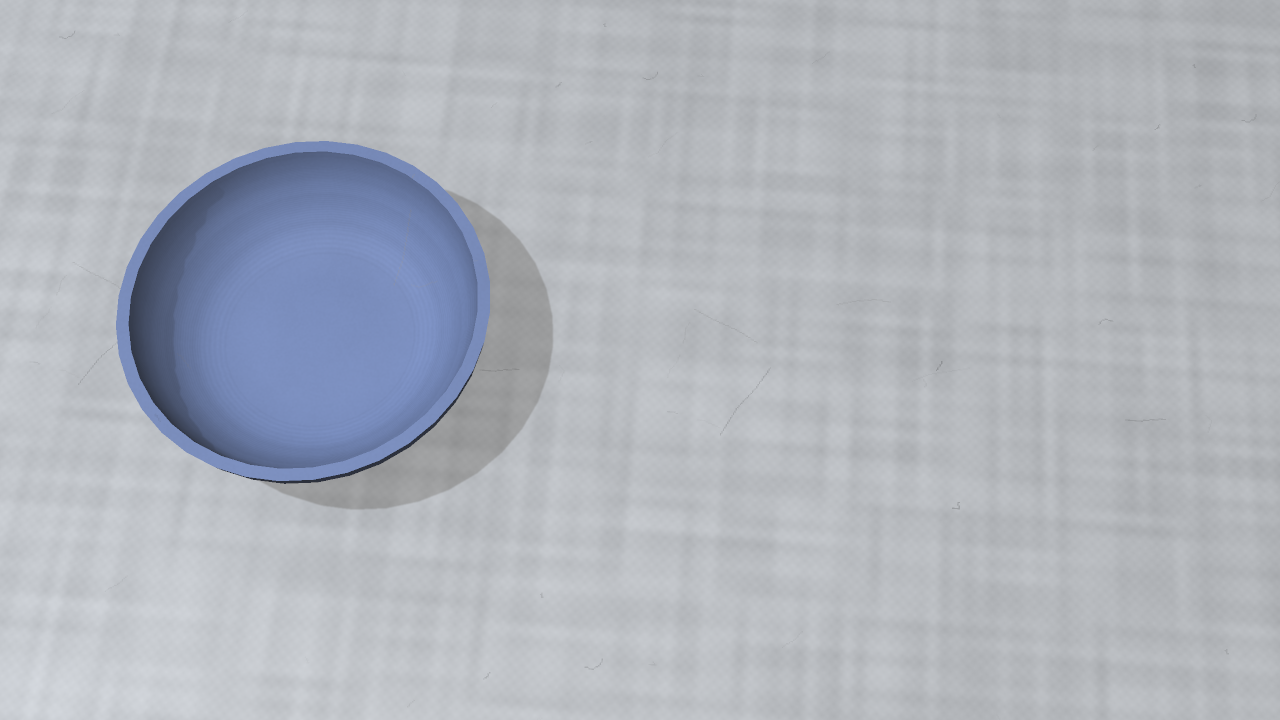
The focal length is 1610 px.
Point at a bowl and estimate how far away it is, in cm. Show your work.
Location: (303, 312)
Edge pixels: (117, 312), (489, 312)
Span in pixels = 489 - 117 = 372 px
Actual span ≈ 8.9 cm
Depth = focal length · actual span / span in pixels = 1610 · 8.9 / 372 = 38.5 cm
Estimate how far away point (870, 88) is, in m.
0.438
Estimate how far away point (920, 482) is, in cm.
39.4
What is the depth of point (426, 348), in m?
0.403
